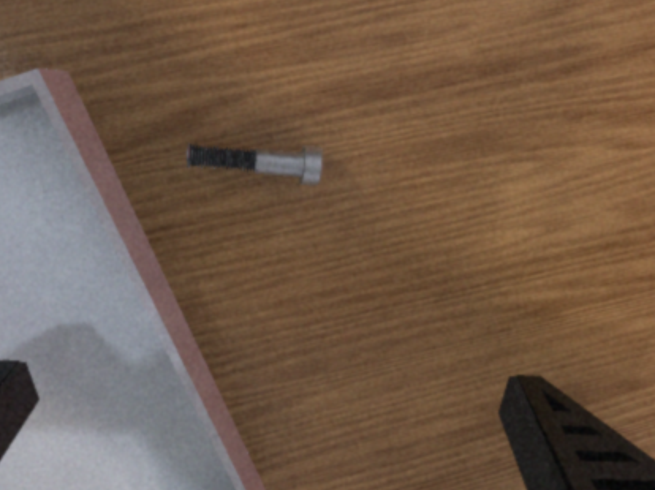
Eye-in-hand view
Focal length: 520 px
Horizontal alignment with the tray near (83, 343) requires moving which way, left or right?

left

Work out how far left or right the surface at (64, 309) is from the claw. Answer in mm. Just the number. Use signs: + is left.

+52

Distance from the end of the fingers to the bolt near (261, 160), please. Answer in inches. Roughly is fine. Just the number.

2

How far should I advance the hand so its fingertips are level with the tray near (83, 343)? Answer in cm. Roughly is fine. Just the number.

2

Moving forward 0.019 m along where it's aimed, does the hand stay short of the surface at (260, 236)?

yes

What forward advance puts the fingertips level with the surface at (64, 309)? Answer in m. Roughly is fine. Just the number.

0.02

